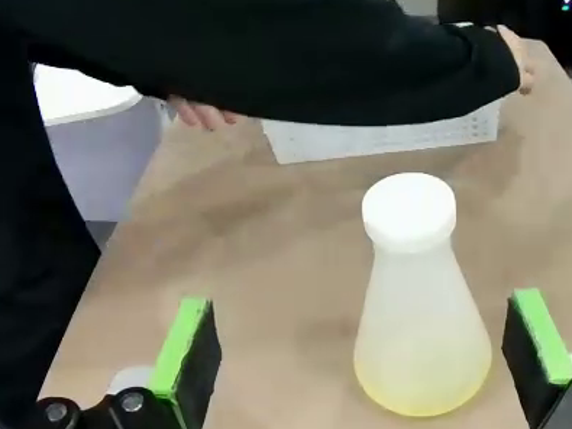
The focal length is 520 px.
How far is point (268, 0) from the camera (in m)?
0.334
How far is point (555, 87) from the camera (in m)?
0.695
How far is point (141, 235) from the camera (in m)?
0.552
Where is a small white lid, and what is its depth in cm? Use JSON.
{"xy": [410, 209], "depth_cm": 28.3}
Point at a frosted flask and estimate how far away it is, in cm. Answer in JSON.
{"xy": [423, 351], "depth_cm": 31.5}
